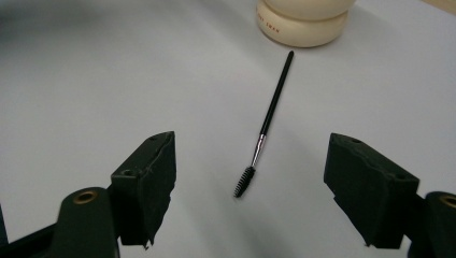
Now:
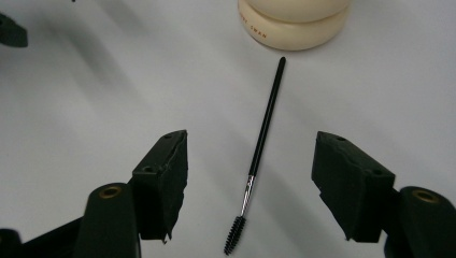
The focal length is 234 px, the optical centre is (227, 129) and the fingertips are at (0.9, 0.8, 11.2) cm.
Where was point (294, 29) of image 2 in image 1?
[303, 27]
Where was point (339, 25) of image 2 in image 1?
[340, 27]
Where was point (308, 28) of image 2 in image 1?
[315, 26]
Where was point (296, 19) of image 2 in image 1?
[306, 17]
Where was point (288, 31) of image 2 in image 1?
[298, 28]
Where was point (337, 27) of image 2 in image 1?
[339, 29]
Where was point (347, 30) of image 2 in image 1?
[347, 38]
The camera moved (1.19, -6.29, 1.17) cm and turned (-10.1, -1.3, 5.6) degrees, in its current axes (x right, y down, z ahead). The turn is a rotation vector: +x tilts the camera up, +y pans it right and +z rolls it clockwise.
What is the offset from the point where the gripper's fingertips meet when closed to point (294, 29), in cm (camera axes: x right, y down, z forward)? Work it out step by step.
Same point in image 1: (303, 27)
Lens distortion: small
Corrected for the turn = (303, 27) rotated by (10.1, 1.3, -5.6) degrees = (304, -36)
Shift in y = -36 - 29 = -65 px
Pixels from centre = -36 - 129 = -165 px
Depth = (focal length · move down - pixels from centre · move ahead) / shift = (234 · (-6.29) - (-165) · 1.17) / (-65) = (-1471.86 - (-193.05)) / (-65) = -1278.81 / (-65) = 19.7 cm
Right of the camera = (x - centre x) · depth / focal length = (294 - 227) · 19.7 / 234 = 5.6 cm
Down from the camera = (y - centre y) · depth / focal length = (29 - 129) · 19.7 / 234 = -8.4 cm
From the fingertips = (right, down, depth) - fingertips = (5.6, -8.4, 19.7) - (0.9, 0.8, 11.2) = (4.7, -9.2, 8.5) cm
Would the fingertips close on that exact spot? no
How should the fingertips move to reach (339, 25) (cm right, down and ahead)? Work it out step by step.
Same point in image 1: (340, 27)
Lens distortion: small
Corrected for the turn = (340, 27) rotated by (10.1, 1.3, -5.6) degrees = (345, -41)
Shift in y = -41 - 25 = -66 px
Pixels from centre = -41 - 129 = -170 px
Depth = (focal length · move down - pixels from centre · move ahead) / shift = (234 · (-6.29) - (-170) · 1.17) / (-66) = (-1471.86 - (-198.9)) / (-66) = -1272.96 / (-66) = 19.3 cm
Right of the camera ≈ 9.3 cm
Down from the camera ≈ -8.7 cm
From the fingertips = (right, down, depth) - fingertips = (9.3, -8.7, 19.3) - (0.9, 0.8, 11.2) = (8.4, -9.5, 8.1) cm
Would the fingertips close on that exact spot? no
